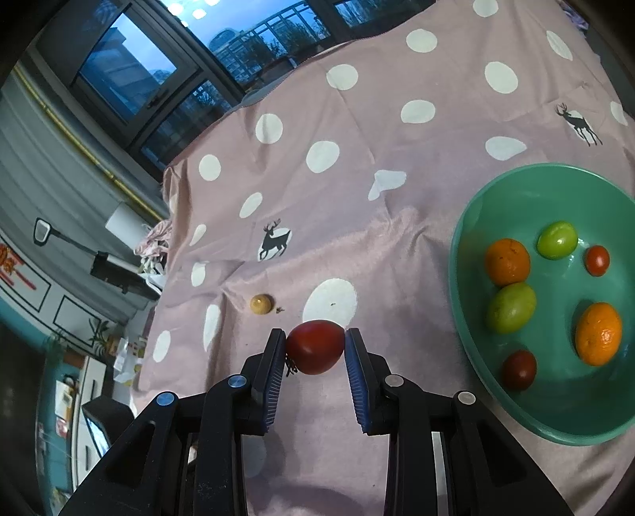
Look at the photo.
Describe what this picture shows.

A black two-jawed gripper reaches toward a dark red tomato on a pink spotted cloth, with a green bowl of small fruits to the right and a window and room furnishings in the background.

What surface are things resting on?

A cloth with dots and deer

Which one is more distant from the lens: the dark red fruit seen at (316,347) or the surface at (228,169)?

surface at (228,169)

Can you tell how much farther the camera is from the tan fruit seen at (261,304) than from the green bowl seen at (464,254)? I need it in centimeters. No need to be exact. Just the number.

16

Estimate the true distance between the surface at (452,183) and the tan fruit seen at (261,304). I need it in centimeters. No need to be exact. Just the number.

28

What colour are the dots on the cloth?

The dots on the cloth are white.

